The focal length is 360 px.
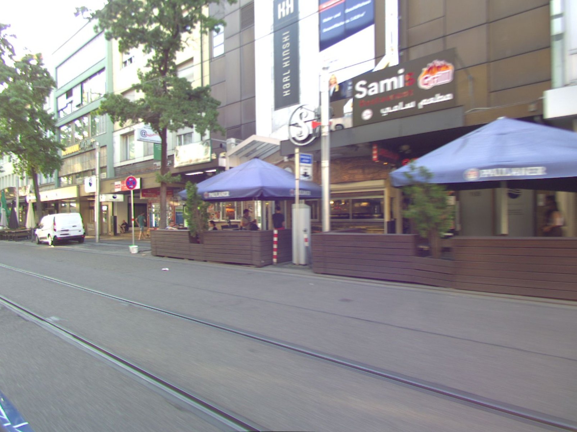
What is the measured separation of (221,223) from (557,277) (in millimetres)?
15251

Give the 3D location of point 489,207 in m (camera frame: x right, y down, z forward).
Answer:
(6.33, -0.27, 11.56)

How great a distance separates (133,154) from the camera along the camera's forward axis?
25649 mm

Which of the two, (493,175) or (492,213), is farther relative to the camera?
(492,213)

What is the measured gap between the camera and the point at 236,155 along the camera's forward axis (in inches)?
632

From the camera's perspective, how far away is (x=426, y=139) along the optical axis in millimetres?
11194

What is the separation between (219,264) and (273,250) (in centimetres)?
200

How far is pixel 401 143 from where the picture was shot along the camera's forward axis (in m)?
11.5

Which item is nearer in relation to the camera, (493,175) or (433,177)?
(493,175)

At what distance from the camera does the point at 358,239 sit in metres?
8.12

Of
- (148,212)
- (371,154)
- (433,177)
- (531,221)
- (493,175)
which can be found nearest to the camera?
(493,175)

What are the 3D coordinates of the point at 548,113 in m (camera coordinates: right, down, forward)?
(5.74, -2.21, 8.14)

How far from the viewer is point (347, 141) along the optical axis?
11350 mm

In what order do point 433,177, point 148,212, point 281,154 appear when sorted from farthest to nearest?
point 148,212
point 281,154
point 433,177

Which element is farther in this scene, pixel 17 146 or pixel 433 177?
pixel 17 146

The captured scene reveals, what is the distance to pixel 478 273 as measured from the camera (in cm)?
664

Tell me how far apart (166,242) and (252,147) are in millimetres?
5387

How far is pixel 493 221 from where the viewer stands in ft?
37.7

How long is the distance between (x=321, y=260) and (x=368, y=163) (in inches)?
175

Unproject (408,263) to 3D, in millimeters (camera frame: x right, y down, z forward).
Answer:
(2450, 943, 7478)

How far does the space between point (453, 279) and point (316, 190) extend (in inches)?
256

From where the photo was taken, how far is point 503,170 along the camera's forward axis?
6.49 metres

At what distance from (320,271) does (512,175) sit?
14.5 feet
